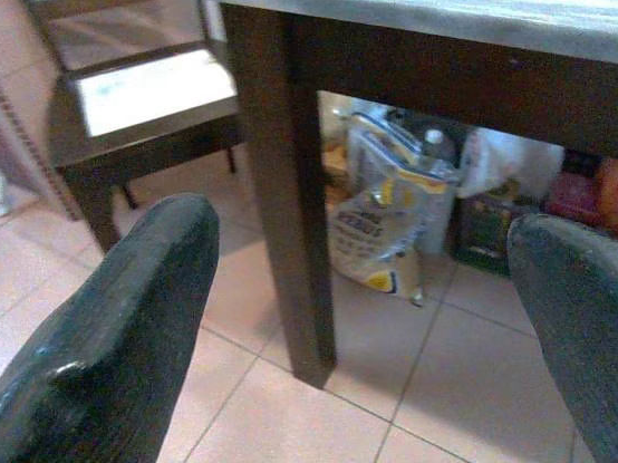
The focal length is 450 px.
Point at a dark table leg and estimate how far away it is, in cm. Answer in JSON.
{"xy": [278, 111], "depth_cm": 44.2}
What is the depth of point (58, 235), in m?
1.143
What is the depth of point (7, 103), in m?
0.964
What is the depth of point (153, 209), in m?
0.089
